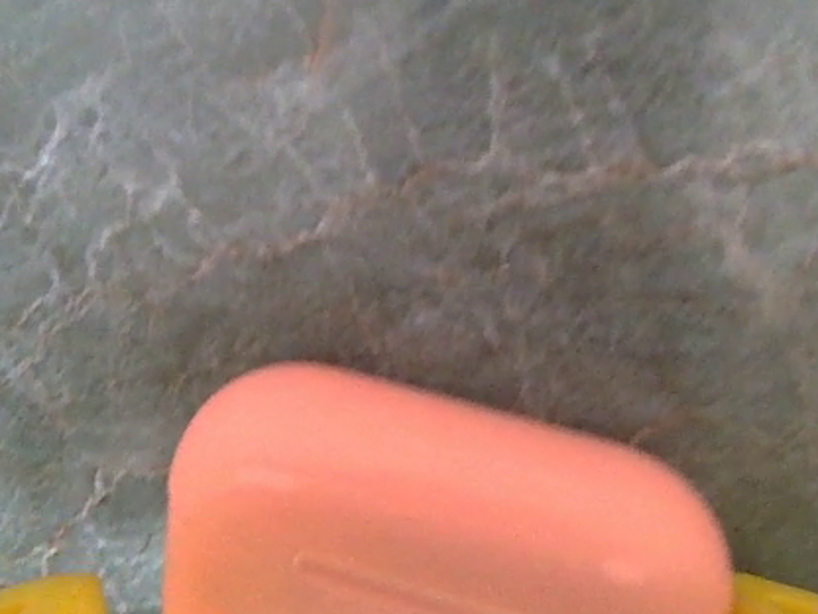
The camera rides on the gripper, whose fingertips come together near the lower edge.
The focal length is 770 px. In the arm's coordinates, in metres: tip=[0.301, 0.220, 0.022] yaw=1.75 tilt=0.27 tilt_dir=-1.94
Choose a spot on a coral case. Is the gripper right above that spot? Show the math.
Coral case: pixel (437, 585)
Going straight down, the gripper lands at: (398, 611)
Error right in the picture ≈ 0.007 m
Error up in the picture ≈ 0.014 m
Picture right, in the arm's axes = (cos(yaw), sin(yaw)) = (cos(1.75), sin(1.75)) = (-0.178, 0.984)
Picture up, in the arm's axes = (-sin(yaw), cos(yaw)) = (-0.984, -0.178)
Move = error right × picture right + error up × picture up = 0.007 × (-0.178, 0.984) + 0.014 × (-0.984, -0.178) = (-0.015, 0.004) m
New position = tip + move = (0.301, 0.220) + (-0.015, 0.004) = (0.286, 0.224) m
Distance to move = √((-0.015)² + 0.004²) = 0.016 m
Lined up (within 0.02 m)? 0.016 < 0.02, so yes
